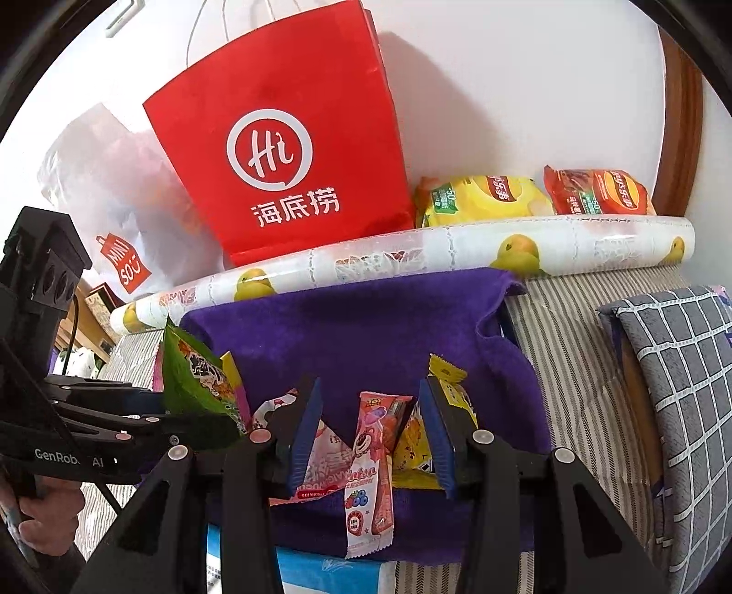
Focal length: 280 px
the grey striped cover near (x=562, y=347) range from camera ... 20.2 cm
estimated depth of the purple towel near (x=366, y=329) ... 24.8 cm
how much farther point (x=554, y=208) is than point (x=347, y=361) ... 3.7 cm
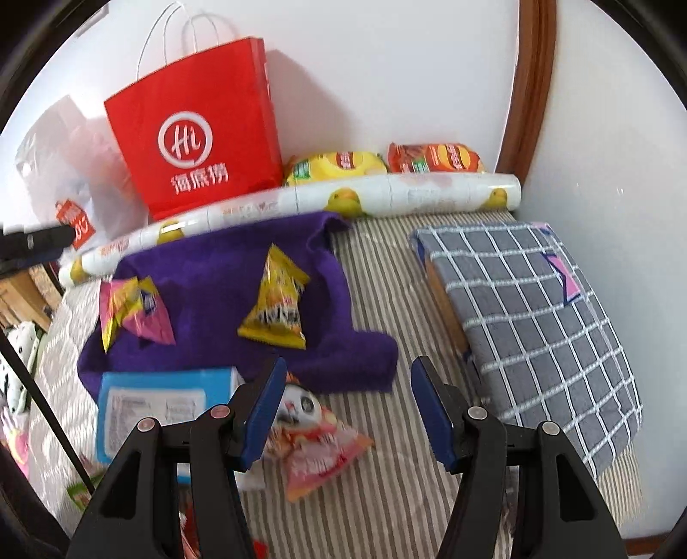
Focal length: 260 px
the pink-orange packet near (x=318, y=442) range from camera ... 15.9 cm
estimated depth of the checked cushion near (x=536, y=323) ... 22.9 cm
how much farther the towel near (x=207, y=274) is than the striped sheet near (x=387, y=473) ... 13.4 cm
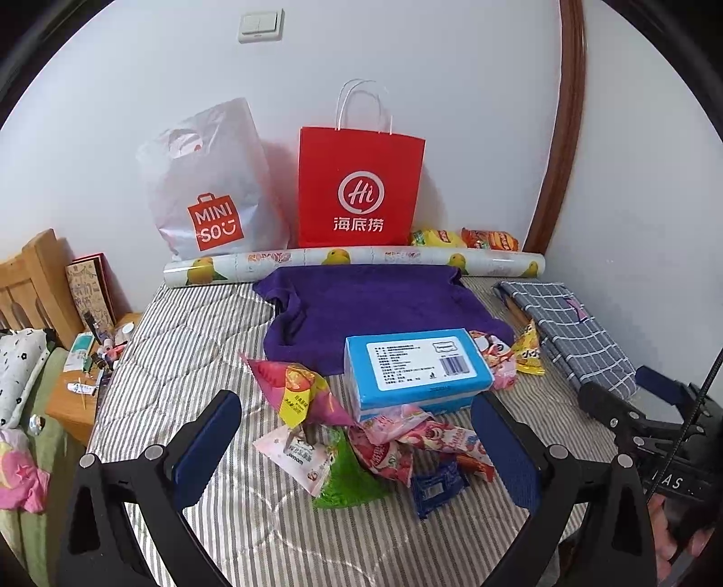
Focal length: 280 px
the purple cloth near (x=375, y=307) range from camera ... 45.6 cm
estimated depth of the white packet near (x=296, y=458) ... 22.6 cm
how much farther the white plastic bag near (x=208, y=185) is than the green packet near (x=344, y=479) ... 18.2 cm
